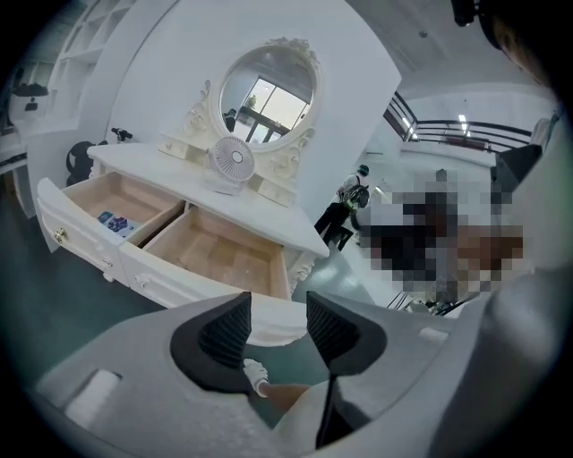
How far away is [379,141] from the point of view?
214.9 cm

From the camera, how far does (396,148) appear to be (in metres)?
2.159

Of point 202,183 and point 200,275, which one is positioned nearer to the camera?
point 200,275

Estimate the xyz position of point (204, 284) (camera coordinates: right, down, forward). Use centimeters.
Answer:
(-12.3, 8.7, 17.9)

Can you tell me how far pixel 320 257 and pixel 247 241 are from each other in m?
0.263

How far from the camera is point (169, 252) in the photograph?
0.270 metres

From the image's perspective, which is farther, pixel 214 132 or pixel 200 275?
pixel 214 132

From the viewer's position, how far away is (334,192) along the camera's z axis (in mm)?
841

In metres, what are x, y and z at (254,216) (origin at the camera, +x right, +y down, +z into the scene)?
(-0.094, -0.034, 0.407)

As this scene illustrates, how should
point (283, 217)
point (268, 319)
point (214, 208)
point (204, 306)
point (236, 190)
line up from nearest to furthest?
point (204, 306) → point (268, 319) → point (214, 208) → point (236, 190) → point (283, 217)

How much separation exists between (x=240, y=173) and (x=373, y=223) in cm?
37.7

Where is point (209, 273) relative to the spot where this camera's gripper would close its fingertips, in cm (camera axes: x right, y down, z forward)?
(-20.2, 6.4, 19.8)

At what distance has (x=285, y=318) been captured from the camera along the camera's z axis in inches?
7.99

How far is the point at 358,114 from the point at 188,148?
943 millimetres

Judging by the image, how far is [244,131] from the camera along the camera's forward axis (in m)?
0.616

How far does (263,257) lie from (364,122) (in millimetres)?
964

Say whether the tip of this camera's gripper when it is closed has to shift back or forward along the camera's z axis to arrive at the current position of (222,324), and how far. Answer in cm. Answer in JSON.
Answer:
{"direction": "back", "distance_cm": 4.3}

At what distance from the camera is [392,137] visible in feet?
6.714

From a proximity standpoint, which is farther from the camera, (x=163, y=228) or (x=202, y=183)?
(x=202, y=183)

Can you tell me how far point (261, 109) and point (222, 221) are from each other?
636 mm

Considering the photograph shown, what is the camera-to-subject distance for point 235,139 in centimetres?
37.0

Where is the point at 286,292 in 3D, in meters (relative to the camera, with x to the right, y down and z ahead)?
(0.004, 0.149, 0.291)

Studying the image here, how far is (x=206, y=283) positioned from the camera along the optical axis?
0.597 feet

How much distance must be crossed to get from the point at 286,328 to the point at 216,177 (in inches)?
16.68

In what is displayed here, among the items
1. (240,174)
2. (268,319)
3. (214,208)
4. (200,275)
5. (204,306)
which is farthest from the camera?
(240,174)

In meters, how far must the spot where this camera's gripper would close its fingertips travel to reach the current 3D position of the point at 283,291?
0.220

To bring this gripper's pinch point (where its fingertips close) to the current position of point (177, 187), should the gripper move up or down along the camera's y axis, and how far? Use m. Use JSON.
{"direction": "up", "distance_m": 0.164}
